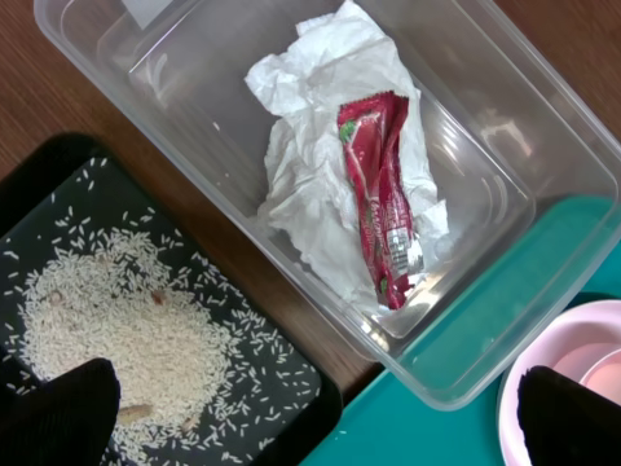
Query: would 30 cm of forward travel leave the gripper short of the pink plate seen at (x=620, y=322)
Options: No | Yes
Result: No
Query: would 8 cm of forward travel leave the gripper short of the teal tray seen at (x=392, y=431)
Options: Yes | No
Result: Yes
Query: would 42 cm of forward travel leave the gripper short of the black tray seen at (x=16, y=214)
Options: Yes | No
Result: No
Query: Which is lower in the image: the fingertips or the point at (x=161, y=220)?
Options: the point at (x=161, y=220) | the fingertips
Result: the fingertips
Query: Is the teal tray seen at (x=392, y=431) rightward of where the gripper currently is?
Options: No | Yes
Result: Yes
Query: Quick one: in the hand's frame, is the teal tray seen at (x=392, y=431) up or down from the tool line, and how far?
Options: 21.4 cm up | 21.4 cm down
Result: 21.4 cm down
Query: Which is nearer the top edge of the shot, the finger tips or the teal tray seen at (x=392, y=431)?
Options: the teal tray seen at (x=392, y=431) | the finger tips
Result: the finger tips
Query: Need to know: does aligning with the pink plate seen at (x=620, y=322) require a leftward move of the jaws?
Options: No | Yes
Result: No
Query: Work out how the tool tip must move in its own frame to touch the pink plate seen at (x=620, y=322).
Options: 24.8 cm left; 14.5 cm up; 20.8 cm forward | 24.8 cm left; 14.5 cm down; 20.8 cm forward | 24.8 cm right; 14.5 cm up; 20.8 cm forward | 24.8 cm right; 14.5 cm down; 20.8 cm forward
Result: 24.8 cm right; 14.5 cm down; 20.8 cm forward
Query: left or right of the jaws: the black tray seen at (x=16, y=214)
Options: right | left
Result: left
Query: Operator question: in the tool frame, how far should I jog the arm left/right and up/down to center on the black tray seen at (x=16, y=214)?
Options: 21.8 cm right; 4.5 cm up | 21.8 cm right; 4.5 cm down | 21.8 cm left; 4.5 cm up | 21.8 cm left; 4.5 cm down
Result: 21.8 cm left; 4.5 cm down
